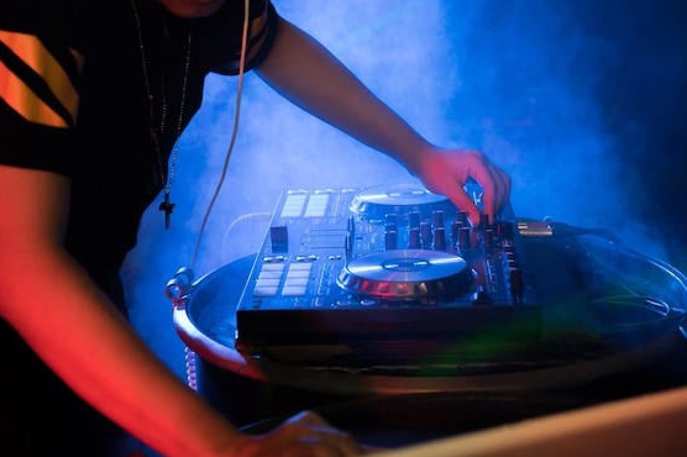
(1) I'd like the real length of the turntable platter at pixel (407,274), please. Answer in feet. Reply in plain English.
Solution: My estimate is 0.5 feet.
